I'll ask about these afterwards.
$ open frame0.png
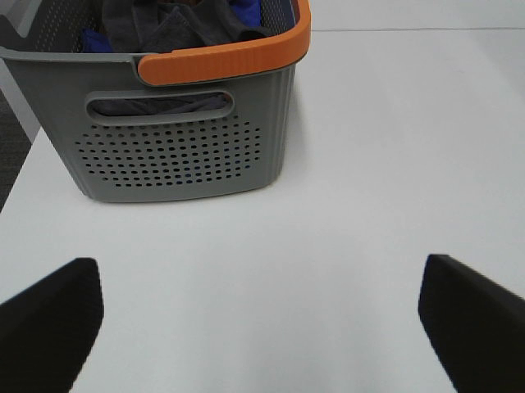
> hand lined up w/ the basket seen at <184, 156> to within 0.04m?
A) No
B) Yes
A) No
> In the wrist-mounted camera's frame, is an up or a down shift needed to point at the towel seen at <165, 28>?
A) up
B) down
A) up
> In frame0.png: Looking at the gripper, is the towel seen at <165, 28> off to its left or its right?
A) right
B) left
B) left
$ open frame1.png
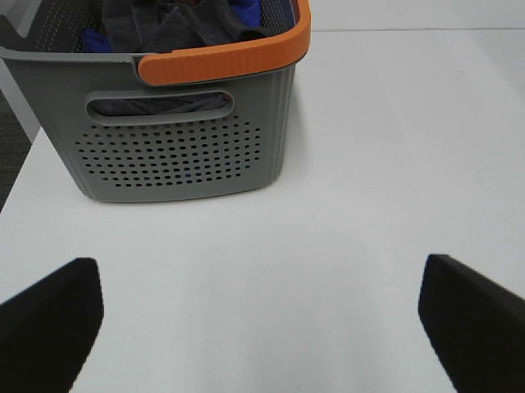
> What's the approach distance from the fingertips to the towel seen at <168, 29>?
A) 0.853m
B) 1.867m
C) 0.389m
C) 0.389m
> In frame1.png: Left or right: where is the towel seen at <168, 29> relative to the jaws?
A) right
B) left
B) left
